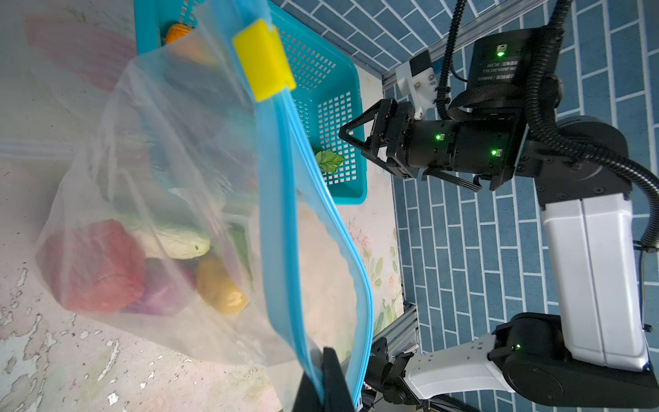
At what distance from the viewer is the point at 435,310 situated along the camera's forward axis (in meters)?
0.764

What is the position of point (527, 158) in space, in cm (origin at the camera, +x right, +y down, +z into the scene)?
(19.2, -5.8, 21.5)

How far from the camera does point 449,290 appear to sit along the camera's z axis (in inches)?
28.70

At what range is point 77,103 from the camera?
26.3 centimetres

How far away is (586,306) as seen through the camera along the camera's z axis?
232 mm

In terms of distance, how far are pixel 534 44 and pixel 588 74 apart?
50.3cm

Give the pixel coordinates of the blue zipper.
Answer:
[281, 214]

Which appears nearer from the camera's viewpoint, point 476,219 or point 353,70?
point 353,70

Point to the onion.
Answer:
(160,288)

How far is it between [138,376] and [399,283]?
26.15 inches

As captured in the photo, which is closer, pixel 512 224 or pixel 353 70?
pixel 353 70

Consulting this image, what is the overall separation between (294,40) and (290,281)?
41.9 centimetres

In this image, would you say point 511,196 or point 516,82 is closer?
point 516,82

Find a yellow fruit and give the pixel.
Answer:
[220, 288]

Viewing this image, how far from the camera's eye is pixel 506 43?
20.0cm

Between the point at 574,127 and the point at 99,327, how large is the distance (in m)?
0.513

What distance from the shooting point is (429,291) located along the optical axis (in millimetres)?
772

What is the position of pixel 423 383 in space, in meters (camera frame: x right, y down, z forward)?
(0.185, 0.266, 0.416)

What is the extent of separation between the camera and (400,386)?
459 mm

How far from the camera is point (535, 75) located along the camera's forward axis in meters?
0.196
